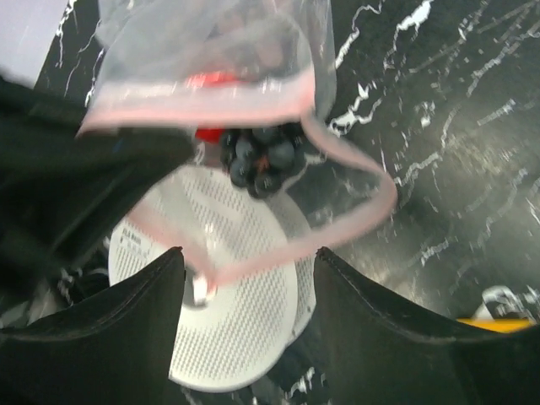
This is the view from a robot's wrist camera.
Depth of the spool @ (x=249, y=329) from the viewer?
Close to 0.300 m.

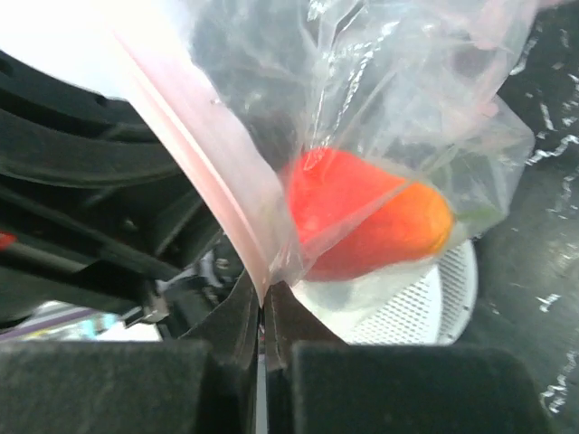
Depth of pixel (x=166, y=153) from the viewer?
Close to 0.139 m.

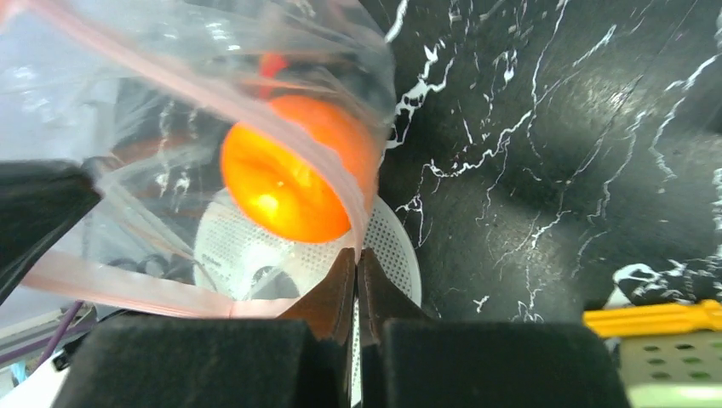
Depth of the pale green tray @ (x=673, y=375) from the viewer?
Close to 0.165 m.

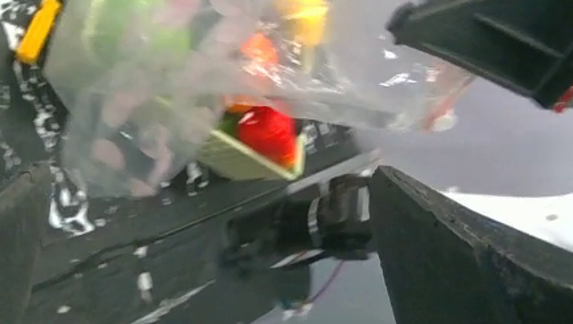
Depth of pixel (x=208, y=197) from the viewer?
Close to 0.641 m.

